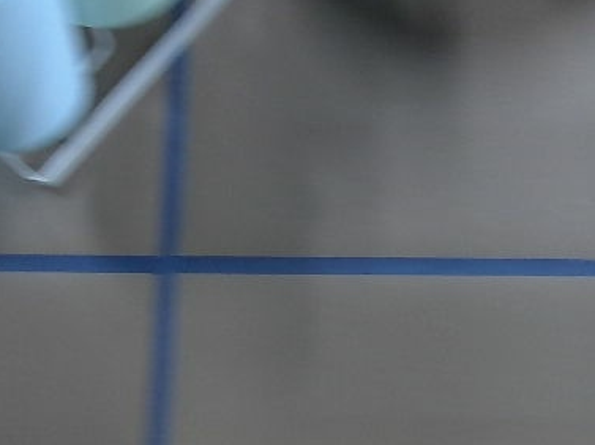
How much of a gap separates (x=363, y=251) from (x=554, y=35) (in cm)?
16.7

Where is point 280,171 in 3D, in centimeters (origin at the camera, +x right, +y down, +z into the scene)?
(-1.0, -2.9, 41.5)

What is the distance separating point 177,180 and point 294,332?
0.107 meters

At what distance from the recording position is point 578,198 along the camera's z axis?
1.349 feet

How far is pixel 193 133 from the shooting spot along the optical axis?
420 mm

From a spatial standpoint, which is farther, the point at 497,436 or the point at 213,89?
the point at 213,89

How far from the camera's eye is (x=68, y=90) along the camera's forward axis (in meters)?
0.320

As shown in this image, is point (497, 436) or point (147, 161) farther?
point (147, 161)

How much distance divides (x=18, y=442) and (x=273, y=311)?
154 millimetres

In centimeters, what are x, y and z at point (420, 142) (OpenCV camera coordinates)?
(6.9, -4.5, 41.8)

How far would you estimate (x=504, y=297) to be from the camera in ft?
1.316

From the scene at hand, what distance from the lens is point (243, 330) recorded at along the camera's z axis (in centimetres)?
39.8

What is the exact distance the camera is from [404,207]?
41.1cm

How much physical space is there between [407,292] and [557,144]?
0.120 m

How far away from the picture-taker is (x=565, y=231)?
0.408m

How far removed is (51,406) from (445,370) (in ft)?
0.703

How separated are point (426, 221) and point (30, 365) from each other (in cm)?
23.1

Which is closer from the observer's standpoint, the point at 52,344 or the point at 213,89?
the point at 52,344

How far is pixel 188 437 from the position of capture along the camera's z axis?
15.23 inches

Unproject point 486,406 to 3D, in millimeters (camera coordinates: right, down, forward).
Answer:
(102, 99, 390)

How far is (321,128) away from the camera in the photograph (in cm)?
42.0
